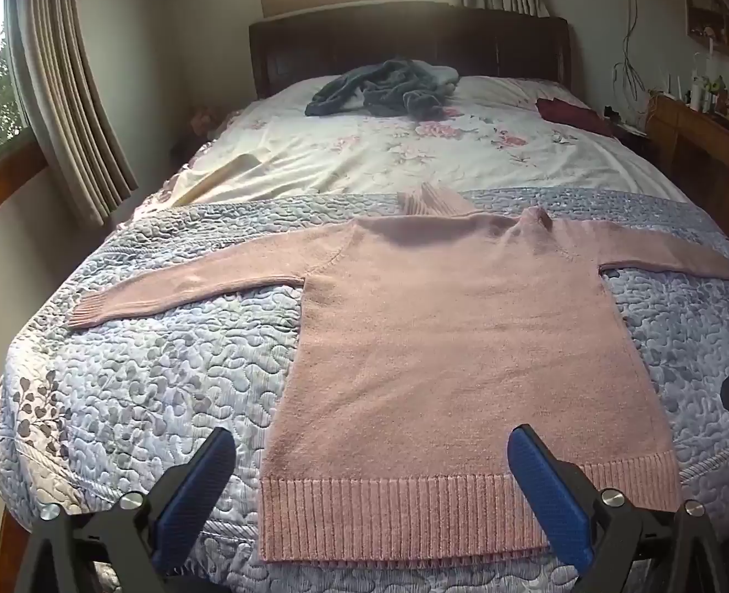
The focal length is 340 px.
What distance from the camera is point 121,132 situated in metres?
1.130

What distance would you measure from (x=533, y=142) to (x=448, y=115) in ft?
1.140

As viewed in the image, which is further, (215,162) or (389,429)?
(215,162)

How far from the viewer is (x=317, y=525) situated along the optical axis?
0.243 meters

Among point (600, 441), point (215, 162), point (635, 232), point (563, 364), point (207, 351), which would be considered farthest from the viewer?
point (215, 162)

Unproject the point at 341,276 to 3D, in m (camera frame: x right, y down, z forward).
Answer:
(-0.034, -0.030, 0.503)

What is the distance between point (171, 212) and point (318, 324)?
0.561m

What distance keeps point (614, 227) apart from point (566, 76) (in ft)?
5.174

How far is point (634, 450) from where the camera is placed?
243 millimetres

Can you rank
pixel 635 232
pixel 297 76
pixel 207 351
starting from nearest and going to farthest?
pixel 207 351, pixel 635 232, pixel 297 76

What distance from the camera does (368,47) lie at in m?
1.467

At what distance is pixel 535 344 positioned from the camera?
363mm

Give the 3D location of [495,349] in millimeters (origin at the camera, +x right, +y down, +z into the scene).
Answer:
(152, 59, 368)

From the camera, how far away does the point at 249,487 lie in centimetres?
27.7

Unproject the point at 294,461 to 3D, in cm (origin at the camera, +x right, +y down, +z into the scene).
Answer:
(-6.7, 15.3, 28.6)

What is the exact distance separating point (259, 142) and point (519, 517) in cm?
119.9

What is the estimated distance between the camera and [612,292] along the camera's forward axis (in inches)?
16.07

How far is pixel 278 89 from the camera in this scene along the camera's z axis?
165.0cm

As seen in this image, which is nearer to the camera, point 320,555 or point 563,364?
point 320,555

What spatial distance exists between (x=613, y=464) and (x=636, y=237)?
473 millimetres

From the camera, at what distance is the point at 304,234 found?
604mm

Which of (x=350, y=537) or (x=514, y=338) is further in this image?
(x=514, y=338)

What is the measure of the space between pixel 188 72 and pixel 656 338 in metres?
2.530
